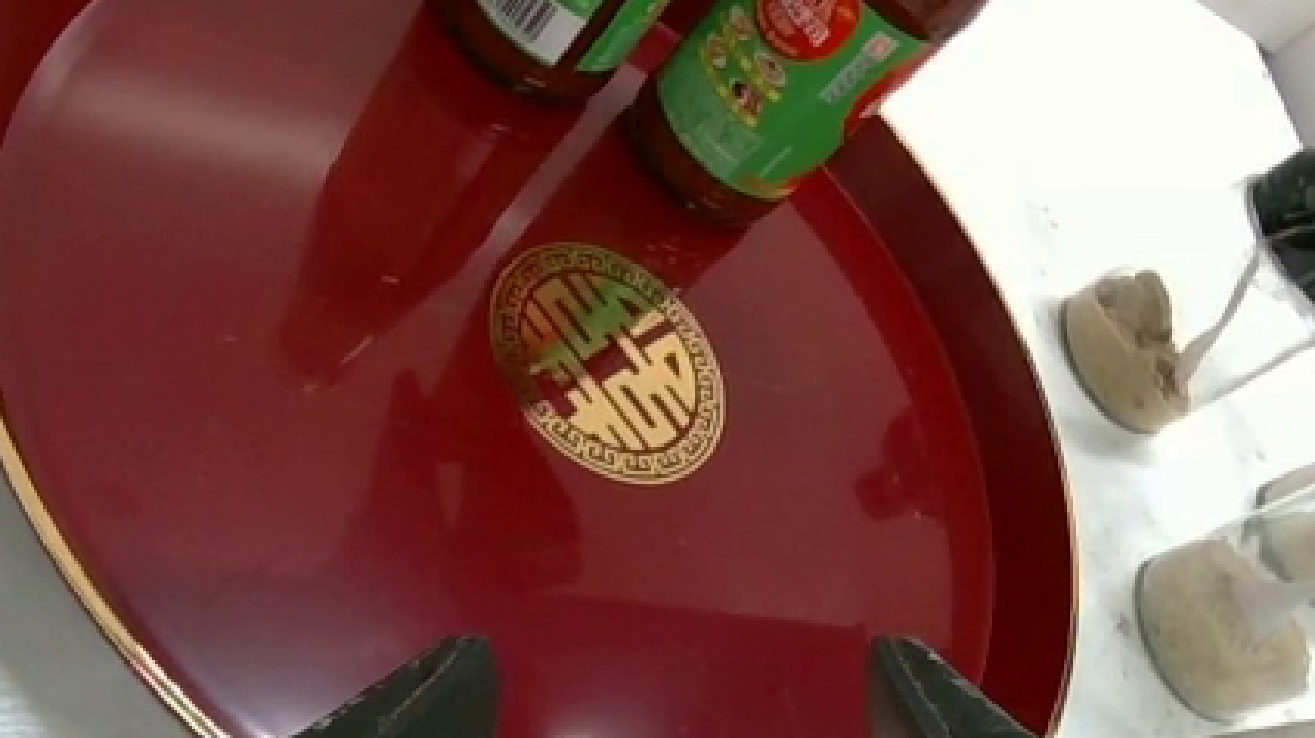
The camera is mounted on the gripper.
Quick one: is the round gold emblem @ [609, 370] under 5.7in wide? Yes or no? Yes.
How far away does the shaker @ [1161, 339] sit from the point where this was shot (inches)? Roughly 17.3in.
